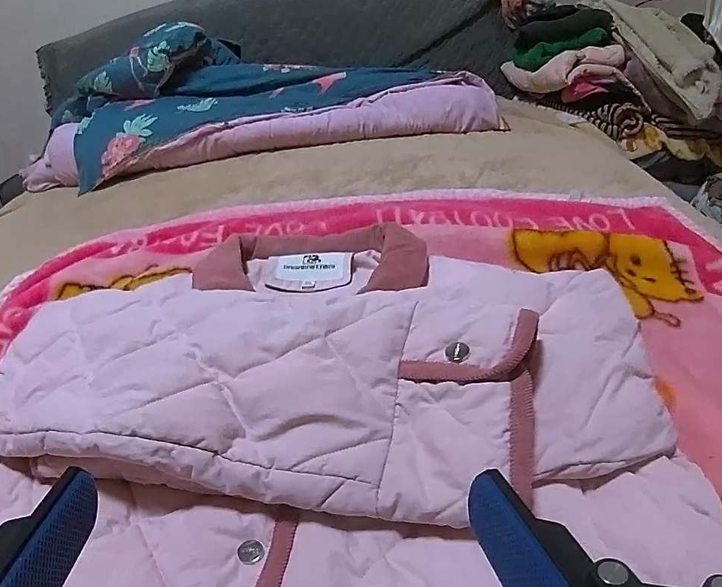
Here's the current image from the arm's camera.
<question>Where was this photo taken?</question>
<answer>It was taken over a bed, with a blanket and folded clothing on it.</answer>
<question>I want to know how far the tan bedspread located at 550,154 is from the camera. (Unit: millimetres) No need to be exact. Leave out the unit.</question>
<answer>944</answer>
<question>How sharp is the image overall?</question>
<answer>Slightly soft and grainy</answer>
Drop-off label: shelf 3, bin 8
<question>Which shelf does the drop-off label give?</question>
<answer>The label gives shelf 3.</answer>
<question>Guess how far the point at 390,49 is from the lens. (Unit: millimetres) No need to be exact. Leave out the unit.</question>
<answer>1724</answer>
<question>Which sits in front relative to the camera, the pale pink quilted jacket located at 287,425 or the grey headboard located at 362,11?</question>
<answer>pale pink quilted jacket</answer>
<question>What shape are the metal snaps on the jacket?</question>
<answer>The metal snaps are round.</answer>
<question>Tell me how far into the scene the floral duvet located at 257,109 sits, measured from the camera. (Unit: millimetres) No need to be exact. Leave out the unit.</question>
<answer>1182</answer>
